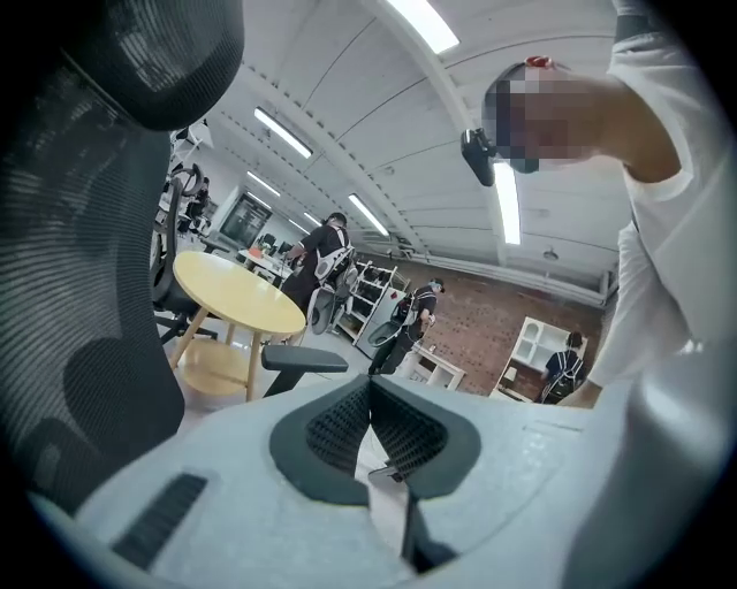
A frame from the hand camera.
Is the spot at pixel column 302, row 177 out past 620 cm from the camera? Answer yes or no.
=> No
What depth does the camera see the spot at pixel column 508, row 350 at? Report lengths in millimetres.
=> Approximately 2316 mm
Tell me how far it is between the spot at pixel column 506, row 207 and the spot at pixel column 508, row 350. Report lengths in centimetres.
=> Approximately 221.2 cm
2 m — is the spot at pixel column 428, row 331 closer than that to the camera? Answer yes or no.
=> No
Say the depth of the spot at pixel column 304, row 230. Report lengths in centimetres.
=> Approximately 564.3 cm
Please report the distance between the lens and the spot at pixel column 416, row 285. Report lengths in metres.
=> Approximately 4.072 m
